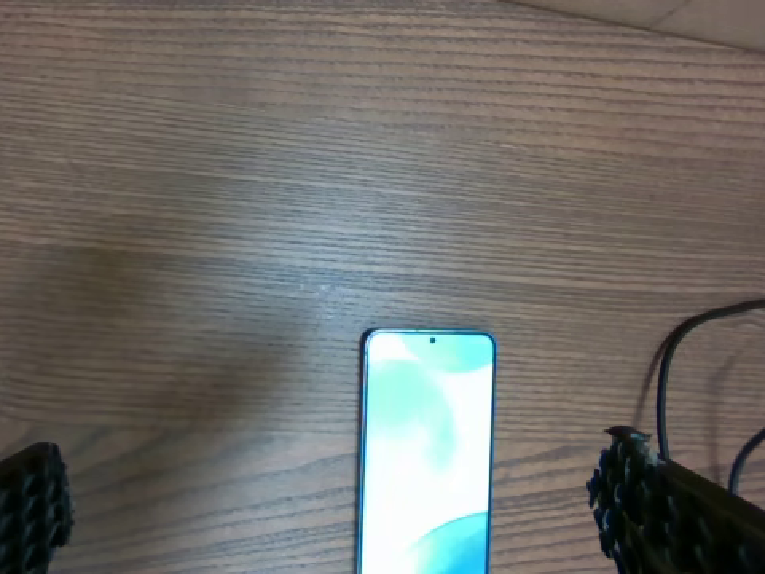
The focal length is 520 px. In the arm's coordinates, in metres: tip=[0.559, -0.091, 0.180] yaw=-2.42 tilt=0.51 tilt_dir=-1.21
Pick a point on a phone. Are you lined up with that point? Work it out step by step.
Phone: at (431, 367)
Going straight down, the gripper lands at: (247, 357)
Error right in the image ≈ 0.097 m
Error up in the image ≈ -0.006 m
Image right, in the arm's axes = (cos(yaw), sin(yaw)) = (cos(-2.42), sin(-2.42)) = (-0.751, -0.661)
Image up, in the arm's axes = (-sin(yaw), cos(yaw)) = (0.661, -0.751)
Move = error right * image right + error up * image up = 0.097 * (-0.751, -0.661) + (-0.006) * (0.661, -0.751) = (-0.077, -0.060) m
Target = tip + move = (0.559, -0.091) + (-0.077, -0.060) = (0.482, -0.151) m
Length of the move = sqrt((-0.077)^2 + (-0.060)^2) = 0.098 m
Lined up (within 0.02 m)? 0.098 >= 0.02, so no
